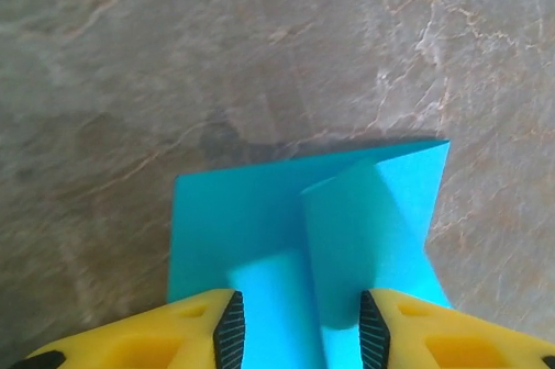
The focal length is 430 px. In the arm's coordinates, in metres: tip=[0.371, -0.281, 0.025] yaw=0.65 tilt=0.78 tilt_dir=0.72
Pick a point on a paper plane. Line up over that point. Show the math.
Paper plane: at (246, 224)
Going straight down, the gripper lands at: (279, 292)
Offset right in the picture ~ -0.006 m
Offset up in the picture ~ 0.020 m
Picture right, in the arm's axes = (cos(yaw), sin(yaw)) = (cos(0.65), sin(0.65)) = (0.796, 0.605)
Picture up, in the arm's axes = (-sin(yaw), cos(yaw)) = (-0.605, 0.796)
Move = offset right * picture right + offset up * picture up = -0.006 * (0.796, 0.605) + 0.020 * (-0.605, 0.796) = (-0.017, 0.012) m
Goal = tip + move = (0.371, -0.281) + (-0.017, 0.012) = (0.354, -0.269) m
Length of the move = sqrt((-0.017)**2 + 0.012**2) = 0.021 m
Lined up before the move (within 0.02 m)? 0.021 >= 0.02, so no
